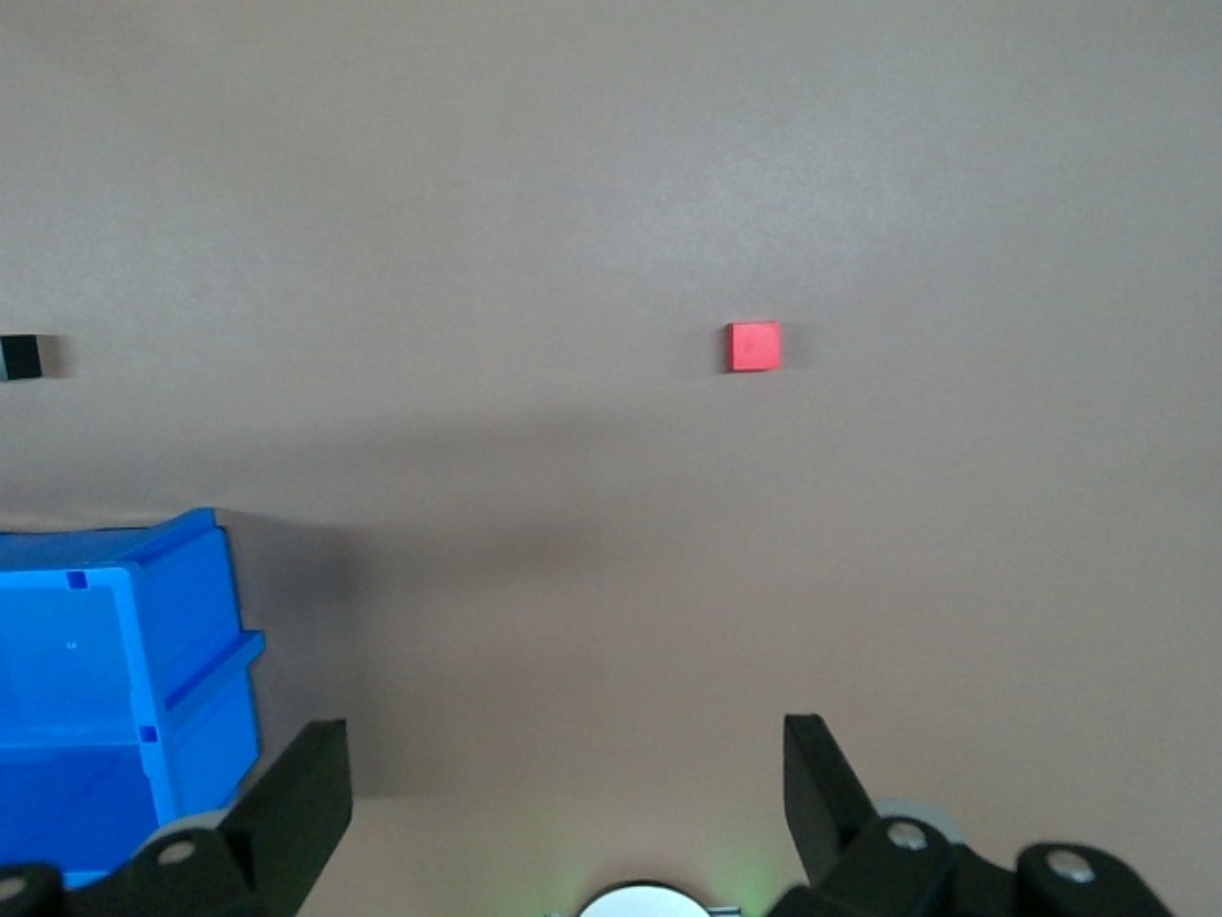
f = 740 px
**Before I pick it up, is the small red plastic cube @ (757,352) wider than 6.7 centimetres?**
No.

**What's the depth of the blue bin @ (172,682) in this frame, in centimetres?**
54.5 centimetres.

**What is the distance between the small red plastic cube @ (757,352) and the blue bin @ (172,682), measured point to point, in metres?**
0.501 metres.

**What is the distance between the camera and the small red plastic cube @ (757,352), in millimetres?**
556 millimetres.

